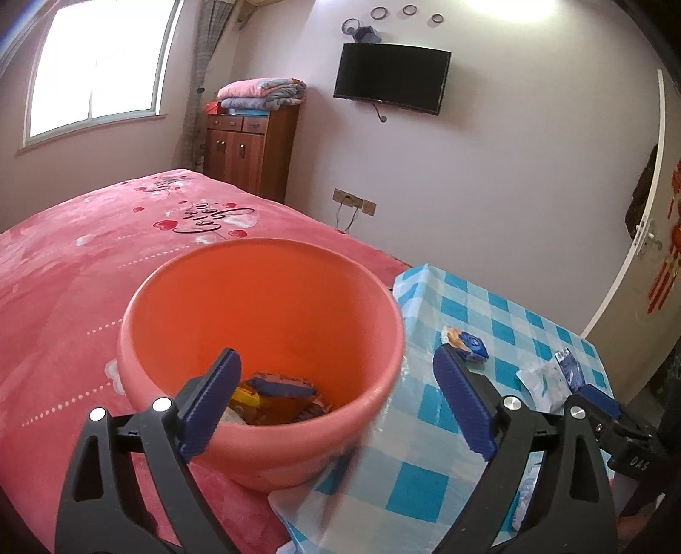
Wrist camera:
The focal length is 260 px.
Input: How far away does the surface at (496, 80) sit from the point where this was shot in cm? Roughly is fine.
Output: approximately 91 centimeters
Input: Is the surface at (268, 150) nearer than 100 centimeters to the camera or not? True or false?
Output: false
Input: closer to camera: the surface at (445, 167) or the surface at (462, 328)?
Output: the surface at (462, 328)
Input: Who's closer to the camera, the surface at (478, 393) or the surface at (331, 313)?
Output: the surface at (478, 393)
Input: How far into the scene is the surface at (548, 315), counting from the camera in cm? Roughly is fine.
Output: approximately 124 centimeters
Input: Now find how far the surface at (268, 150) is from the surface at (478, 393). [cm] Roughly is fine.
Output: approximately 198 centimeters
